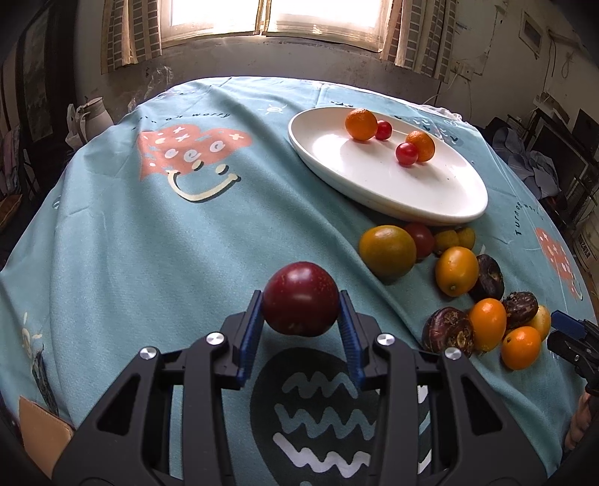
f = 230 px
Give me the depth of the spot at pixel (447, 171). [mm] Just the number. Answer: 273
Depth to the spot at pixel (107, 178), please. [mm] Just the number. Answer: 182
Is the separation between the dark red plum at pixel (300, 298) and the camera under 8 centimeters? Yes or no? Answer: no
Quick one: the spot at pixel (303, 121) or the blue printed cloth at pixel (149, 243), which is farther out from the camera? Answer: spot at pixel (303, 121)
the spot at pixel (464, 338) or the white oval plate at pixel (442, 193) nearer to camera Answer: spot at pixel (464, 338)
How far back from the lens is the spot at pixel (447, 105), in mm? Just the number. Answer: 901
